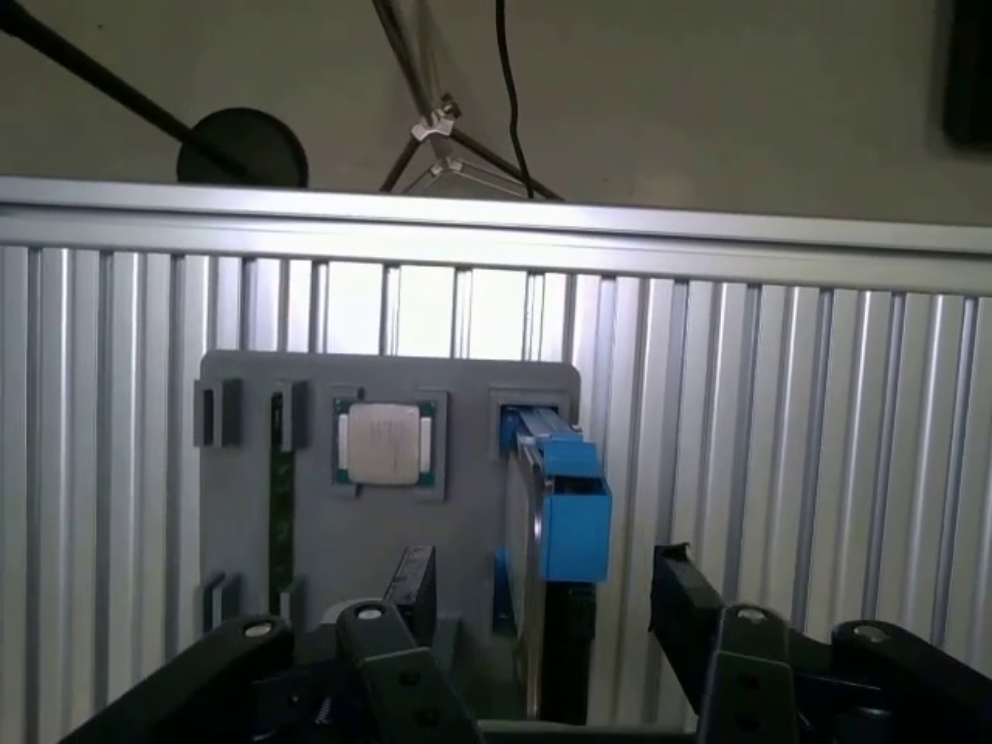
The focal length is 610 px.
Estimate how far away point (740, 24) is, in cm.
115.0
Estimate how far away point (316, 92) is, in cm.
116.6
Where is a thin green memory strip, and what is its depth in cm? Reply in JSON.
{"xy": [281, 461], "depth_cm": 31.5}
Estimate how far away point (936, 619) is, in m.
0.342
